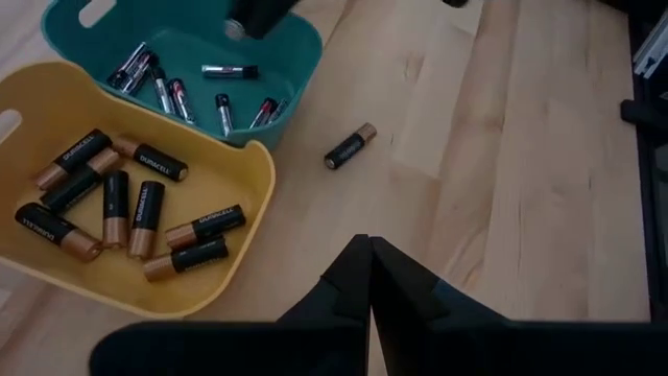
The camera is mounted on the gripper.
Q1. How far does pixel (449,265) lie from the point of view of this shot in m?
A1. Roughly 0.251 metres.

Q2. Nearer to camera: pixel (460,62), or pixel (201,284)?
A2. Pixel (201,284).

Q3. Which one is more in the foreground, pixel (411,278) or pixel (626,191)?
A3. Pixel (411,278).

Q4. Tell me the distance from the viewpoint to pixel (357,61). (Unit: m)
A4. Roughly 0.311 metres.

